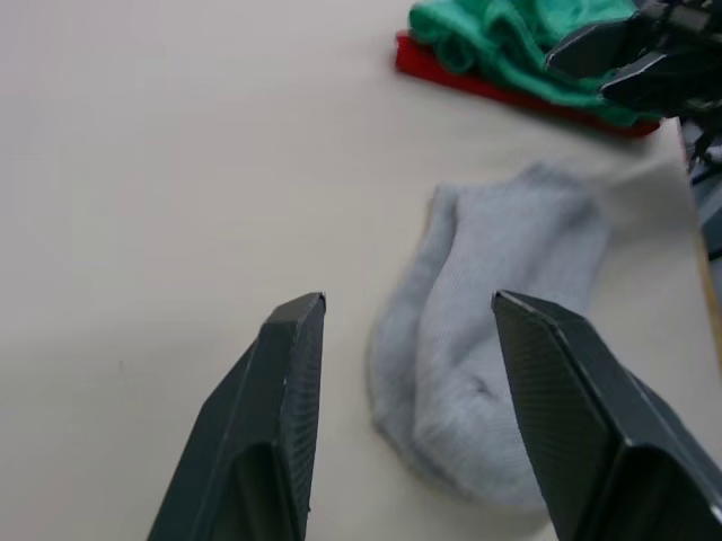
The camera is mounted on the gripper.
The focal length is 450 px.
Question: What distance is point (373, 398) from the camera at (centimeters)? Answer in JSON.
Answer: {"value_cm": 16.2}

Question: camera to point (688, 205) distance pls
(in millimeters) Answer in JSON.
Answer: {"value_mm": 300}

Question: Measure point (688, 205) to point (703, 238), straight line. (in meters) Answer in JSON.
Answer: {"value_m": 0.033}

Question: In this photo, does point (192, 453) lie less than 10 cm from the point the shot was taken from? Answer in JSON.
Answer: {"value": true}

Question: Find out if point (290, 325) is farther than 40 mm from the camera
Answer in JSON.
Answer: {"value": true}

